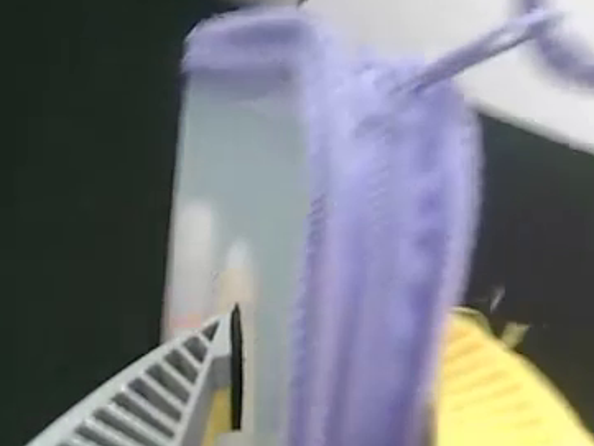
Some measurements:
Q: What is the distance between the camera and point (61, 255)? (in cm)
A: Estimated at 29.4cm.
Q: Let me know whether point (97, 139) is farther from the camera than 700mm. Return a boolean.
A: false
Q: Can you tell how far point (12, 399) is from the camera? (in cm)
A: That's 25.9cm.
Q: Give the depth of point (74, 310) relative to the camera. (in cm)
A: I'd estimate 28.7cm.
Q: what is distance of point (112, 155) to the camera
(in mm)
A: Depth: 330mm.
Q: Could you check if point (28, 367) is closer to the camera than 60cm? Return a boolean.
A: true
